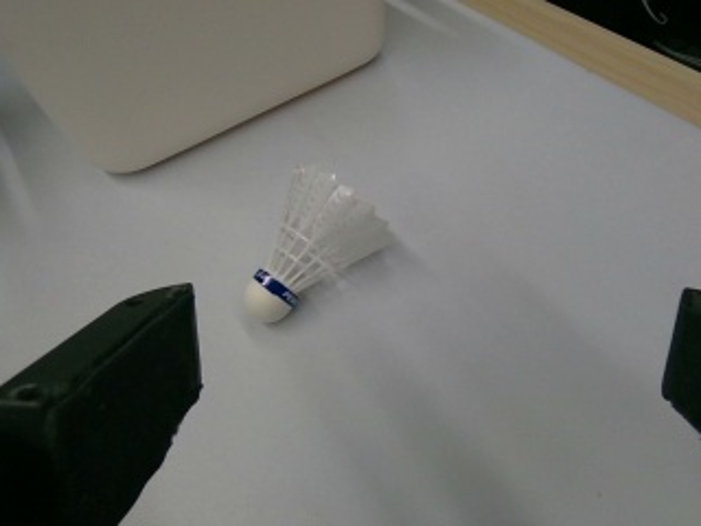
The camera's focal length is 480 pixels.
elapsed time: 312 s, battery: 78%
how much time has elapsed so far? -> 312 seconds have elapsed so far.
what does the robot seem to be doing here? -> it looks like it's getting ready to pick up the shuttlecock.
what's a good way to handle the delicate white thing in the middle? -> gently, by its rounded base
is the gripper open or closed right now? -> the gripper is open, with its two dark jaws spread apart.
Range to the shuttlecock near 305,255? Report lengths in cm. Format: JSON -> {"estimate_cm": 23.9}
